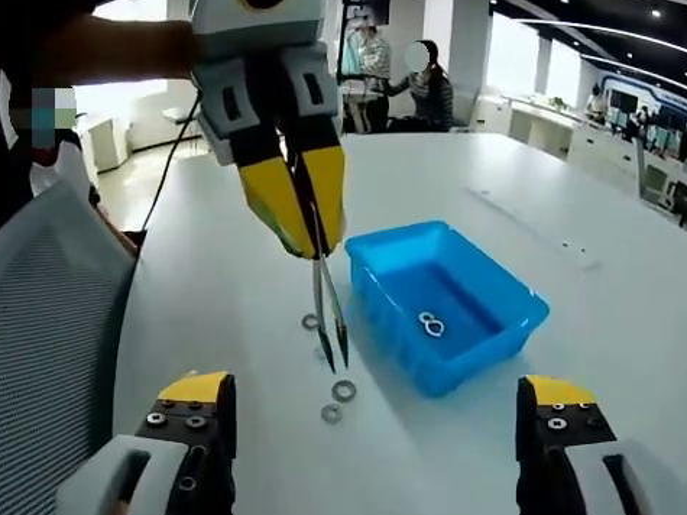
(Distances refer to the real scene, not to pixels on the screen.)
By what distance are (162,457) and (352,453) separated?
0.135 metres

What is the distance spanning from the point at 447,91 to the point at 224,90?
90.28 inches

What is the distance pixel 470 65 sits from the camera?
3565 millimetres

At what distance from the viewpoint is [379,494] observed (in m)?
0.150

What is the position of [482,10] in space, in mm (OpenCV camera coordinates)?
(1924, -3637, 3053)

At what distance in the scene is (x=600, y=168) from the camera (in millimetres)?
1715

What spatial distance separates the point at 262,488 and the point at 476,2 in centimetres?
511.9

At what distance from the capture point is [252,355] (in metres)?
0.246

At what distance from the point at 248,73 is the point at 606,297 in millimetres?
443

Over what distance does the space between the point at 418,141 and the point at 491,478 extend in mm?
878

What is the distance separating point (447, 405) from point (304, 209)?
0.585 ft

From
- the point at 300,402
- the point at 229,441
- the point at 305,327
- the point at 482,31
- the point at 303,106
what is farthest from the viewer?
the point at 482,31

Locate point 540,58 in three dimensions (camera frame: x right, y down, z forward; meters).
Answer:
(3.491, -3.646, 3.837)

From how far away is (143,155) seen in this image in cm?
353.5

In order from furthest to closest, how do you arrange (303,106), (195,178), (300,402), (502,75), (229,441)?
(502,75)
(195,178)
(300,402)
(303,106)
(229,441)

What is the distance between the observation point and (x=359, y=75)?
5.702 ft

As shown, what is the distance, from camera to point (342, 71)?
176.7 centimetres

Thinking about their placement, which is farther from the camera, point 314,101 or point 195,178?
point 195,178

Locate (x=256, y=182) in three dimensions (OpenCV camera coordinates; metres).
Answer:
(-0.038, -0.032, 0.126)

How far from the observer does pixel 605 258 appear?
351 mm

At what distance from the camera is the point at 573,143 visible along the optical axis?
6.328 ft

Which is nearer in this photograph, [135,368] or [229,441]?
[229,441]

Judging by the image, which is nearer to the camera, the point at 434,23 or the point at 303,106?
the point at 303,106
